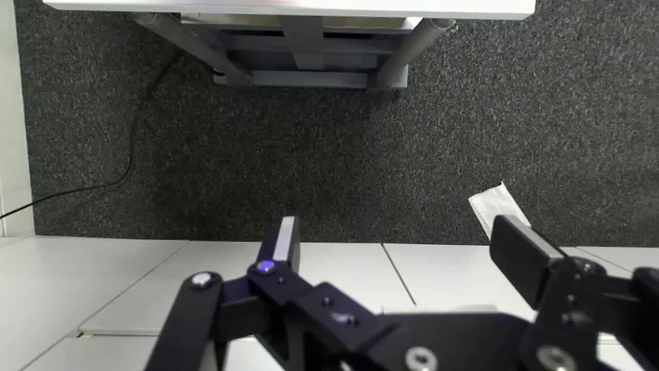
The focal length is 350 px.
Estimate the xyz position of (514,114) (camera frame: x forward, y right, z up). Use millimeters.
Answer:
(1177, 634, 237)

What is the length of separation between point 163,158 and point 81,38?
1.483ft

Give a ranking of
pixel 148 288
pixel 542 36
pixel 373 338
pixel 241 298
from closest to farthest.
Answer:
pixel 373 338, pixel 241 298, pixel 148 288, pixel 542 36

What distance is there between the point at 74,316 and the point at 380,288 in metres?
0.597

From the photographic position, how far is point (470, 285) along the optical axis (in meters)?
0.802

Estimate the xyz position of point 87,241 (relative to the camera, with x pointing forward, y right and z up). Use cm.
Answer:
(113.6, -76.3, -18.3)

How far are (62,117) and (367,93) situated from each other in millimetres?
1013

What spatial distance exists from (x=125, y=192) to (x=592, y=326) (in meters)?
1.350

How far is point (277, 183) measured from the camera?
1.224 meters

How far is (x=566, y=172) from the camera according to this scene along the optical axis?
120.5 cm

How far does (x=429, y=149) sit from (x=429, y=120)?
0.312ft

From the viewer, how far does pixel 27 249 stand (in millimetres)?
1053

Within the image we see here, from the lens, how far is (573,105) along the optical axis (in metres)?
1.170

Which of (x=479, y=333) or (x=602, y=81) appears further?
(x=602, y=81)

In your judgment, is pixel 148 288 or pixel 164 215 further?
pixel 164 215

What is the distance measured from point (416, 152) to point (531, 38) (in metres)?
0.512

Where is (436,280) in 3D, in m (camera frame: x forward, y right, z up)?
(0.833, 0.266, -0.225)

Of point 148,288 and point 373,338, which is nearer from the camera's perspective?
point 373,338

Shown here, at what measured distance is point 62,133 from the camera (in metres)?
1.175

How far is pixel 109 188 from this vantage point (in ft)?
3.953

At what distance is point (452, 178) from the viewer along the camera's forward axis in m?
1.219

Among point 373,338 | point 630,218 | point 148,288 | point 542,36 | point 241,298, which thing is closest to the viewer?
point 373,338

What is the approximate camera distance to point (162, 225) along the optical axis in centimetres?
122.7
